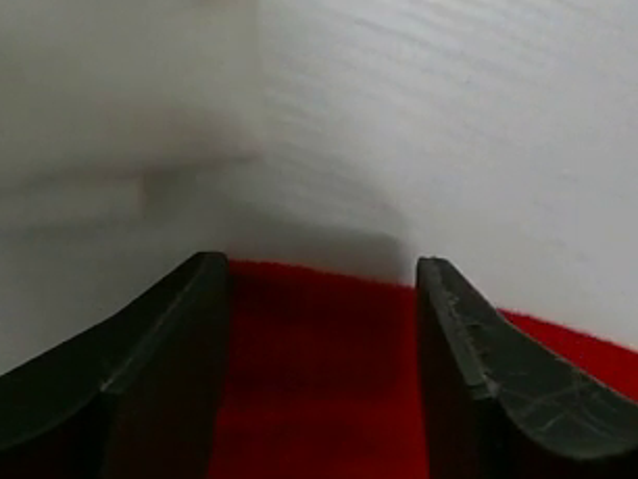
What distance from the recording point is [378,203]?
6.09 inches

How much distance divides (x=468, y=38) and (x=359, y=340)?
0.202ft

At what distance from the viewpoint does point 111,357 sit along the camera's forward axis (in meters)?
0.096

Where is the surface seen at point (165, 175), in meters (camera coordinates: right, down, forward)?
(-0.027, -0.011, 0.146)

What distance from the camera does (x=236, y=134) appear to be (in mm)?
120

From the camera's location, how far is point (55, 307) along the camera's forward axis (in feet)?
0.497

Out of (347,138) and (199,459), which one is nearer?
(199,459)

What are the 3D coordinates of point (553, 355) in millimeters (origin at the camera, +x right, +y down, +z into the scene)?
(28, 14, 97)

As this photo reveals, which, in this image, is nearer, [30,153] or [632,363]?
[30,153]

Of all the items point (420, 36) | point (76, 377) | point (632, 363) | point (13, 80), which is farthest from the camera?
point (632, 363)

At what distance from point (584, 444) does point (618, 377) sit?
0.386ft

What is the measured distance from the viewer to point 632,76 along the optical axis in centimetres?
15.4

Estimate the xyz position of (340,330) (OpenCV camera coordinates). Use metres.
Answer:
(0.004, 0.017, 0.161)

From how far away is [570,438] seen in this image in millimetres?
69

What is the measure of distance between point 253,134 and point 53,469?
6.6 centimetres

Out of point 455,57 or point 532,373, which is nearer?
point 532,373

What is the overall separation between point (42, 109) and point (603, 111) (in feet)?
0.338

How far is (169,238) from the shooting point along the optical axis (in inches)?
5.92

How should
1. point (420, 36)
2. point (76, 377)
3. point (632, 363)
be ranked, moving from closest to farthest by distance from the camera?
point (76, 377)
point (420, 36)
point (632, 363)

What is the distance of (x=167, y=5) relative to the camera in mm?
111

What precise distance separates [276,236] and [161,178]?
0.024m

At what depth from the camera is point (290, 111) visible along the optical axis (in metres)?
0.146
